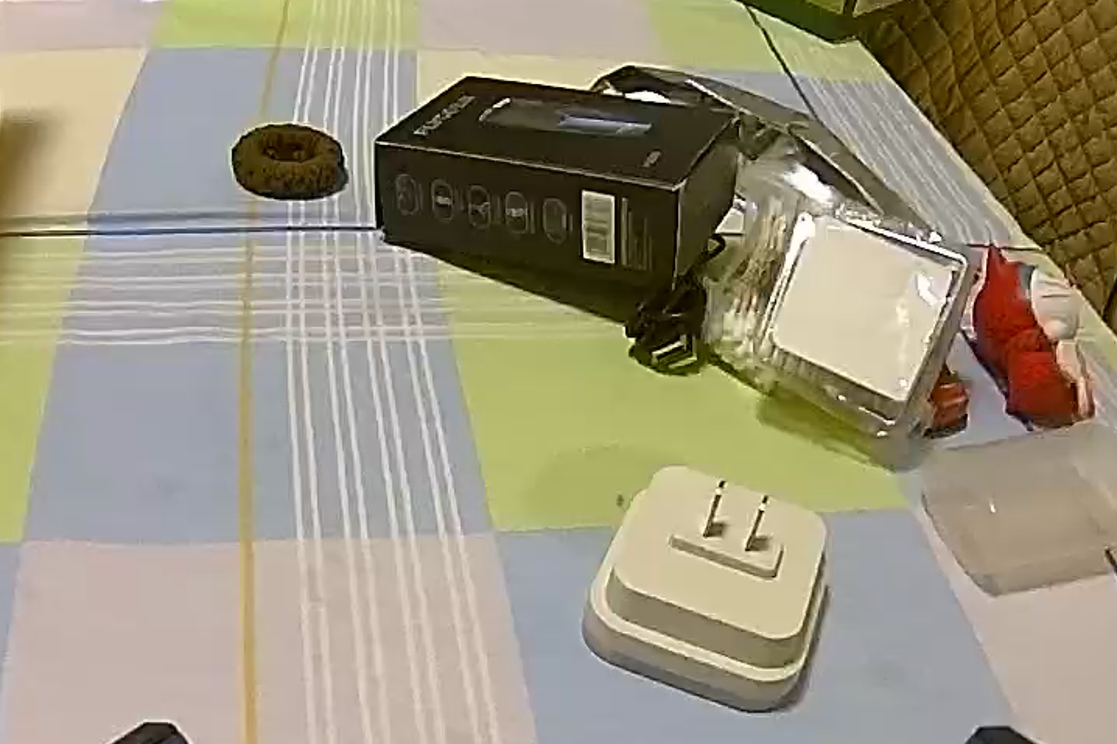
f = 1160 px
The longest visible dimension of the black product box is 14 cm.
